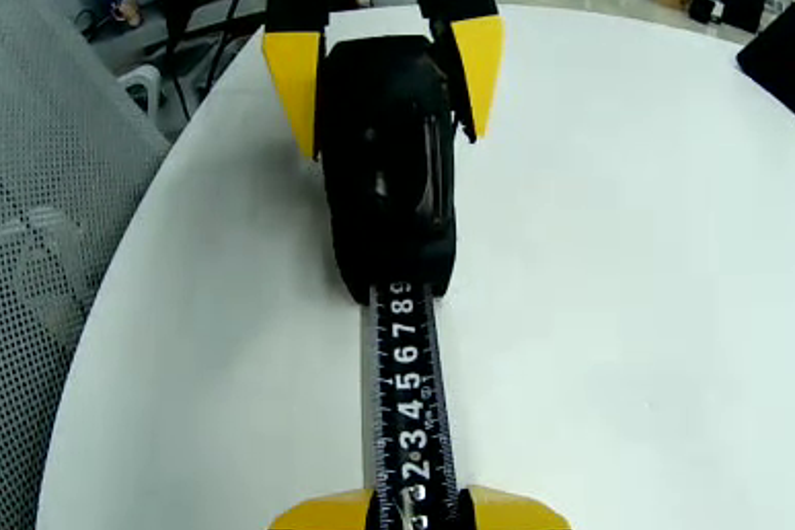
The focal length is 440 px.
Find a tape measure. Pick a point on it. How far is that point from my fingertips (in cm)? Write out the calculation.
Where the fingertips would meet: pixel (420, 486), depth ≈ 12.5 cm
Tape measure: pixel (411, 424), depth ≈ 13.2 cm
Forward = object depth - fingertip depth = 13.2 - 12.5 = 0.7 cm
Right of the fingertips ≈ -0.3 cm
Down from the fingertips ≈ -1.9 cm
Straight-line distance = √(forward² + right² + down²) = √(0.7² + (-0.3)² + (-1.9)²) = 2.0 cm
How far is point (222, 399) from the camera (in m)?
0.15
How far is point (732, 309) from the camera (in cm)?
16.0
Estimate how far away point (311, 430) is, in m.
0.14
